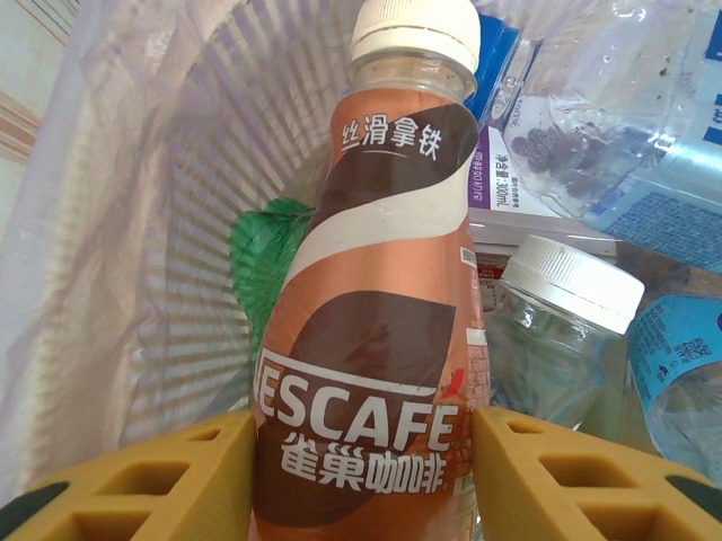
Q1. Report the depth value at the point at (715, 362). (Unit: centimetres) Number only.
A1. 14.3

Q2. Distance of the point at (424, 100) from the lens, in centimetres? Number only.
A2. 9.2

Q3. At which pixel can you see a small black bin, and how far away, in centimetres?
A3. no small black bin visible

